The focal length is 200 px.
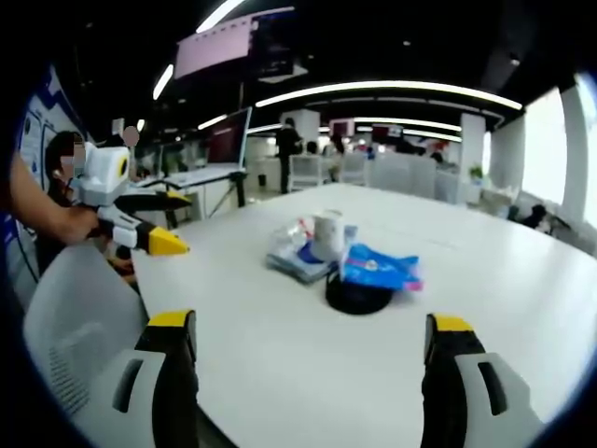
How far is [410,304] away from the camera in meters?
0.260

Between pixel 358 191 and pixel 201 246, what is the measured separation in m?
0.834

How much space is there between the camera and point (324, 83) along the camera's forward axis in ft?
11.889

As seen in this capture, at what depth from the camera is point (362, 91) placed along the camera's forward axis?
429.5 centimetres

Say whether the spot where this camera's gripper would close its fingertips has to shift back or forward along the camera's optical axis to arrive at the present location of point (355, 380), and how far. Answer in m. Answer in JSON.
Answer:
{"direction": "forward", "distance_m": 0.030}

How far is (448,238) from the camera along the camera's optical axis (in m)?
0.474

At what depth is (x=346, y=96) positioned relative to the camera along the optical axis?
458.6 cm

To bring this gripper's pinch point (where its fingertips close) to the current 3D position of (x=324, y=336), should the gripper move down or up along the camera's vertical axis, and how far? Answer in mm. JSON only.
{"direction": "down", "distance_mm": 80}

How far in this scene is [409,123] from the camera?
15.182ft

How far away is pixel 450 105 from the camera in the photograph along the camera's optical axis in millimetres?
3319

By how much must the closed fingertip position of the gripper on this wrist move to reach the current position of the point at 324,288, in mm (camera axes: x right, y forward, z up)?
(15, 180, -44)

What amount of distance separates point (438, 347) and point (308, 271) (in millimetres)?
269

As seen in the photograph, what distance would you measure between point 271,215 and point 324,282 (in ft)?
1.254

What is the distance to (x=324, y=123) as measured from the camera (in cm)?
564.1

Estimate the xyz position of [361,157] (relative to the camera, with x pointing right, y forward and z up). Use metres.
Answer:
(0.879, 3.007, 1.138)

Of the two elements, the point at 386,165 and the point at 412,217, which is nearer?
the point at 412,217

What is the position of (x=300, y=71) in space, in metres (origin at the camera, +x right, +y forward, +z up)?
(-0.120, 2.710, 2.759)

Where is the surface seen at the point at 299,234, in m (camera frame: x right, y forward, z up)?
(-0.015, 0.399, -0.016)

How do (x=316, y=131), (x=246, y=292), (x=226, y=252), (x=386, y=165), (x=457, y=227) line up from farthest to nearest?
(x=316, y=131) → (x=386, y=165) → (x=457, y=227) → (x=226, y=252) → (x=246, y=292)

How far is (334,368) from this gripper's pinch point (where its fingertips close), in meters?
0.110

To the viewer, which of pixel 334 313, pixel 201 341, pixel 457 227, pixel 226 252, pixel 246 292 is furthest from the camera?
pixel 457 227

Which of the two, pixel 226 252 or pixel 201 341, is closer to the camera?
pixel 201 341

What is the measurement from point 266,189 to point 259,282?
15.157 feet

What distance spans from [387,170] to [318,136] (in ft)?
16.135

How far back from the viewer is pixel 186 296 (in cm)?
26.8

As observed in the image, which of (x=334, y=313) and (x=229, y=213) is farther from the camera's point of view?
(x=229, y=213)

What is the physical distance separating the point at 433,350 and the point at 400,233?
0.492 m
